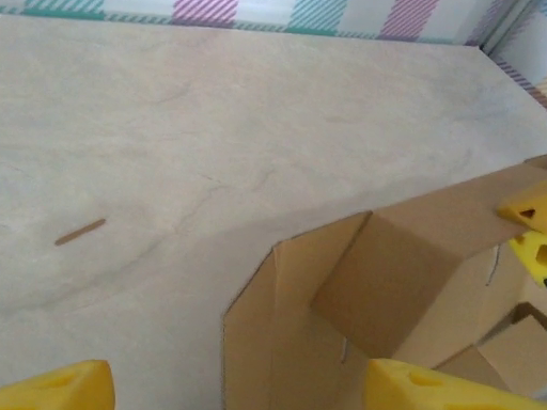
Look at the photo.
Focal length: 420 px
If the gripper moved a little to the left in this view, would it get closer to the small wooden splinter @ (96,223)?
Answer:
Yes
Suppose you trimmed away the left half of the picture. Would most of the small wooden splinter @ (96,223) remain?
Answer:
No
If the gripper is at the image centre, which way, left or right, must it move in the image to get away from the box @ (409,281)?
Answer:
Left
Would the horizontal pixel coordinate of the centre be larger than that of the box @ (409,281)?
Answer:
No
